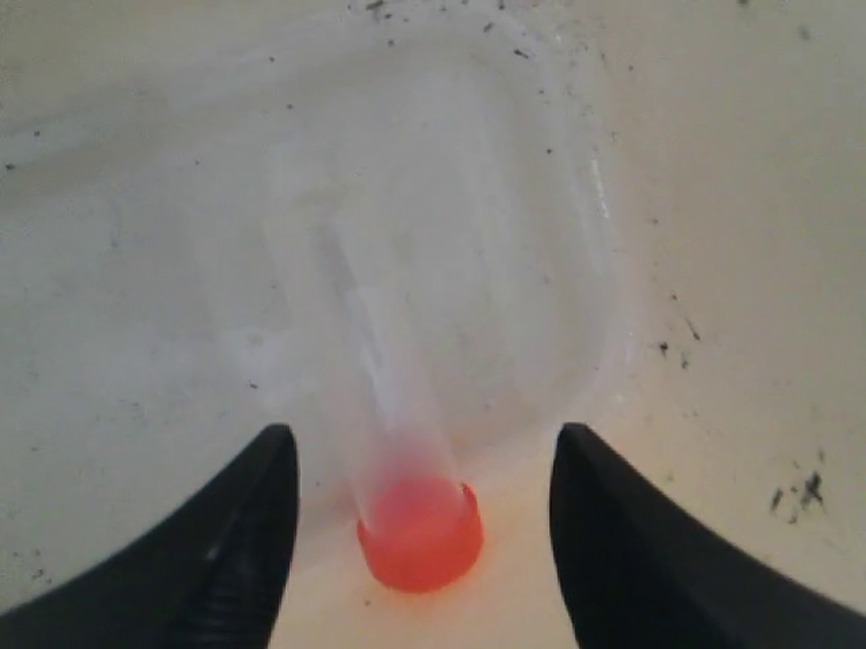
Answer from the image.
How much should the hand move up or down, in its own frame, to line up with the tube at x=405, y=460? down by 4.0 cm
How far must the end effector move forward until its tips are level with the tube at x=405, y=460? 6.4 cm
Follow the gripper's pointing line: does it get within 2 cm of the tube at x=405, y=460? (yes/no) no
